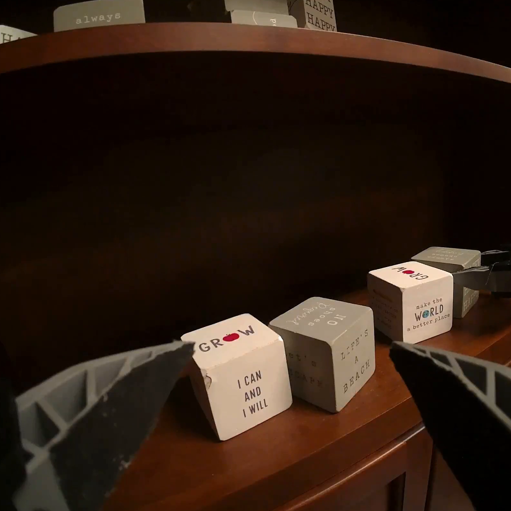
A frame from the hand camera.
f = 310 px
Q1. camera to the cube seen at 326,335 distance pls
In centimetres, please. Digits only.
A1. 26.8

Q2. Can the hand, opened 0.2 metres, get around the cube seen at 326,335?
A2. Yes.

